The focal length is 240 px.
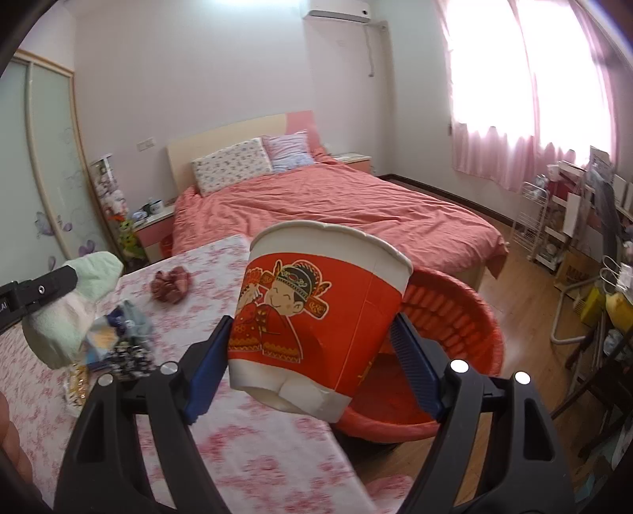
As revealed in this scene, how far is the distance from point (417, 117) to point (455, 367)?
3.092 meters

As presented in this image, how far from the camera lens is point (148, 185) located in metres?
1.876

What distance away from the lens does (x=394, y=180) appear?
3.043m

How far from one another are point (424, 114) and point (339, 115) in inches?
39.70

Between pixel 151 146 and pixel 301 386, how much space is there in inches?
98.75

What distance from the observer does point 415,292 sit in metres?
0.400

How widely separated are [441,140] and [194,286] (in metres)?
2.787

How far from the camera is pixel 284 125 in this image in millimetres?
2172

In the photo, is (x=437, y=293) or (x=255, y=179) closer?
(x=437, y=293)

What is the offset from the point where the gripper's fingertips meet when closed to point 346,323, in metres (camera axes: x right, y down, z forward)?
(0.011, -0.011, -0.037)

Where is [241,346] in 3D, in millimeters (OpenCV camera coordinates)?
(-30, 36, 92)

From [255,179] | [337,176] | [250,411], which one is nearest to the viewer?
[250,411]

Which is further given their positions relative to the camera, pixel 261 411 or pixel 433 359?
pixel 261 411

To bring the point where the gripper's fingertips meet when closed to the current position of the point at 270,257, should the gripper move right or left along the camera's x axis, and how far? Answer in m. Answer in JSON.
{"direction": "left", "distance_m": 0.021}

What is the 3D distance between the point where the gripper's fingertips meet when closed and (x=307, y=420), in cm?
14.4

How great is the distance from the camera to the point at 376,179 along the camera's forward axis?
1.666 m

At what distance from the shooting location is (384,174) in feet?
10.151

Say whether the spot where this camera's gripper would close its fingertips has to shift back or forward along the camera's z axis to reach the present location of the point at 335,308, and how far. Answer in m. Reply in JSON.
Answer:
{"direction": "back", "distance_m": 0.036}

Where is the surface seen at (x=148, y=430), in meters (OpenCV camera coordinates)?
(-0.196, 0.203, 0.180)

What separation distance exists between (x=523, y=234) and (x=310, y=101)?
2.524 meters

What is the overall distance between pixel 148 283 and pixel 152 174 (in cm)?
204.8

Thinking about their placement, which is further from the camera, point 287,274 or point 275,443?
point 275,443

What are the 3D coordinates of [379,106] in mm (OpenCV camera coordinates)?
(826, -1953, 2601)

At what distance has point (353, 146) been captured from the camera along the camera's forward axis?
8.937 feet

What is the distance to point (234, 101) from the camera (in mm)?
1917

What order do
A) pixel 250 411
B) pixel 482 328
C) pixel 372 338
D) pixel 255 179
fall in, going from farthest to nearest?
pixel 255 179
pixel 482 328
pixel 250 411
pixel 372 338

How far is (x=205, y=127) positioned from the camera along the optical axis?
1.910 metres
